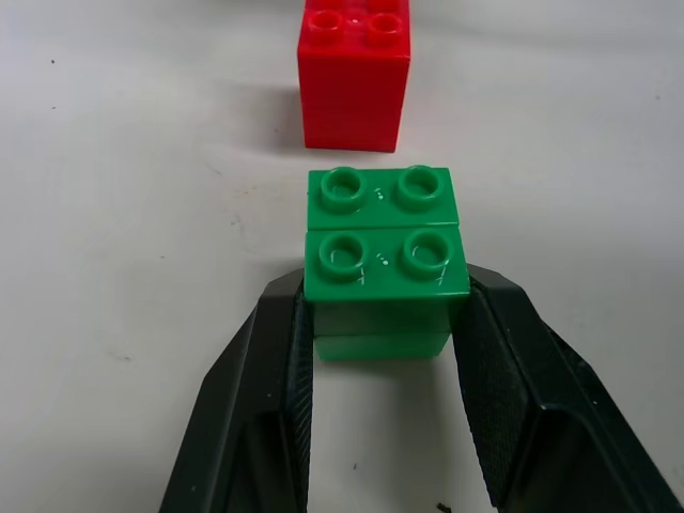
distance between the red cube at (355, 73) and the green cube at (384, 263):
5.4 centimetres
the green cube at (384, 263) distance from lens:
8.3 centimetres
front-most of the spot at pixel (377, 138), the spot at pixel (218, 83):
The spot at pixel (377, 138)
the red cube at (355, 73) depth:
10.7 centimetres
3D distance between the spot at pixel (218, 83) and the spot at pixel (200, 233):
6.3 centimetres
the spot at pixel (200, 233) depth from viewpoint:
12.0 centimetres
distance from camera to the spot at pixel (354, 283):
8.1 centimetres
